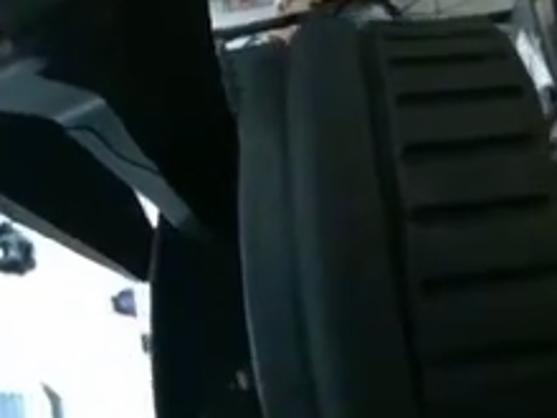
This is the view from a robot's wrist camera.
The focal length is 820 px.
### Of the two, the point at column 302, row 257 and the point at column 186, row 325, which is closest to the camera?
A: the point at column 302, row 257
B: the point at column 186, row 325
A: the point at column 302, row 257

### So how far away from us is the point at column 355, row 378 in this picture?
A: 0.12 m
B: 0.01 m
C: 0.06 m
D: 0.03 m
C: 0.06 m

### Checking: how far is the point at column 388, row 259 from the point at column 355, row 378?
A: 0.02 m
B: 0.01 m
B: 0.01 m

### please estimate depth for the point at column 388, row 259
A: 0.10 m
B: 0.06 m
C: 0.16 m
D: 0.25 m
B: 0.06 m

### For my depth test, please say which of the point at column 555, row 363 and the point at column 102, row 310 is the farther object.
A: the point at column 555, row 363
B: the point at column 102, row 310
B: the point at column 102, row 310

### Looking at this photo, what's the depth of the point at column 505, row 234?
0.06 m

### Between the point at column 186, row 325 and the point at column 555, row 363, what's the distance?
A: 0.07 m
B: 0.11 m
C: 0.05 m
B: 0.11 m

